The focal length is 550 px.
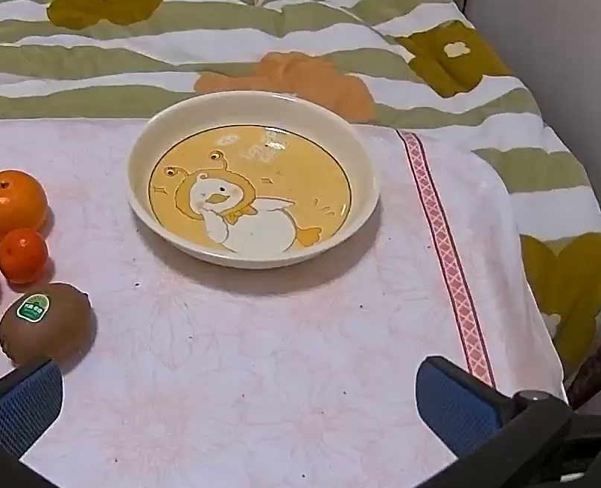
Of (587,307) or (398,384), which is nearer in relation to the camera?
(398,384)

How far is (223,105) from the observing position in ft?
1.589

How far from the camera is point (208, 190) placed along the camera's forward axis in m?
0.439

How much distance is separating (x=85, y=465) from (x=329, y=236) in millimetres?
238

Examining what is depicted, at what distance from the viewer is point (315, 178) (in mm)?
460

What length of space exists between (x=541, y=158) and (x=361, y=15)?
54.9 centimetres

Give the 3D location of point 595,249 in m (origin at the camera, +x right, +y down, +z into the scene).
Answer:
(0.412, 0.009, 0.695)

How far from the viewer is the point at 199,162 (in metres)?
0.460

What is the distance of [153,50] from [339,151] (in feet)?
1.906

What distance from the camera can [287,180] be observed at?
456 mm

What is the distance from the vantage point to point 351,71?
899 millimetres

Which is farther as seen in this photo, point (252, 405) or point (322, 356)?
point (322, 356)

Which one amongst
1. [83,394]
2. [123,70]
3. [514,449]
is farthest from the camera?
[123,70]

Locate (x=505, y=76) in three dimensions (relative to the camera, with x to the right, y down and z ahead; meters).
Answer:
(0.360, -0.284, 0.886)

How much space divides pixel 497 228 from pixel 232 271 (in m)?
0.211

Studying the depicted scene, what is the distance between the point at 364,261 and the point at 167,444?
19.7cm

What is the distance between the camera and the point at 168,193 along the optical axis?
43.2 centimetres

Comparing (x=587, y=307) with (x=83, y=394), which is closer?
(x=83, y=394)

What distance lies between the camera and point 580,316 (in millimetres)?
704

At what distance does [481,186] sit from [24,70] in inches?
30.58

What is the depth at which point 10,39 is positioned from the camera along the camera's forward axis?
2.967ft

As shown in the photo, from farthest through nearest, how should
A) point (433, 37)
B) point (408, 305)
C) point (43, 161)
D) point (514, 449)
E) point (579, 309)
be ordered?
1. point (433, 37)
2. point (579, 309)
3. point (43, 161)
4. point (408, 305)
5. point (514, 449)

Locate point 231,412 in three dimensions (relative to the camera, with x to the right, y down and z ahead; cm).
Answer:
(-4.0, 10.2, 32.2)
